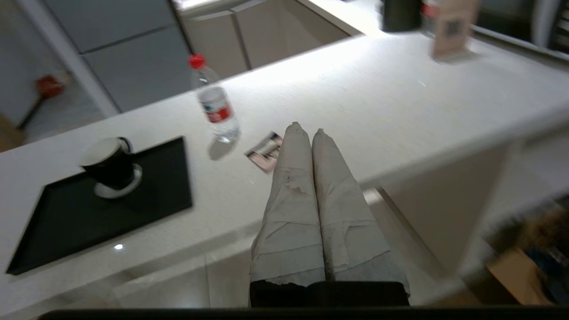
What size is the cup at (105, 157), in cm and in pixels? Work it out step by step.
Real size ≈ 10.7 cm
Edge pixels: (103, 139), (110, 188)
Apparent size = √((110 − 103)² + (188 − 139)²) = 49 px
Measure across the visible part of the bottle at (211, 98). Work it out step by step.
Real size ≈ 5.9 cm
Edge pixels: (200, 103), (225, 92)
Apparent size = √((225 − 200)² + (103 − 92)²) = 27 px
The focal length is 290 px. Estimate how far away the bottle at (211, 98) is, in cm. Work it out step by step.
Distance = focal length × real size / apparent size = 290 × 5.9 / 27 = 63.4 cm
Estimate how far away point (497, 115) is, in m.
0.586
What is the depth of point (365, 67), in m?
0.823
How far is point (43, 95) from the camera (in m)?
3.200
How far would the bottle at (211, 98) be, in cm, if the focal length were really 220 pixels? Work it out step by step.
Distance = focal length × real size / apparent size = 220 × 5.9 / 27 = 48.1 cm
